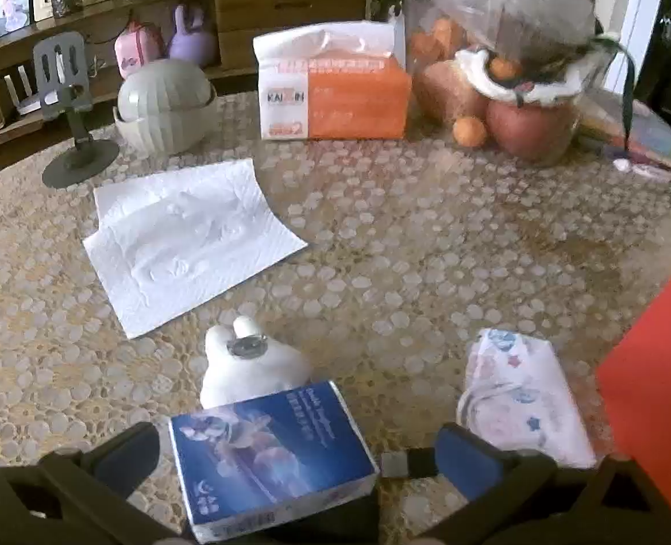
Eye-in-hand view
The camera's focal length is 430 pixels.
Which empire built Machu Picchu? The Inca Empire
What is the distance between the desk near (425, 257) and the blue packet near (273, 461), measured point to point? About 179 millimeters.
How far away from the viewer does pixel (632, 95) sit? About 299 millimeters.
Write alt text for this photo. A robot gripper reaches a blue box on a cluttered, flower-patterned tabletop.
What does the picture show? A gripper's dark fingers are at a blue box on a table with a floral cover, with white paper, an orange and white tissue pack and other household items around it.
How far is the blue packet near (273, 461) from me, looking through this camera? About 153 millimeters.
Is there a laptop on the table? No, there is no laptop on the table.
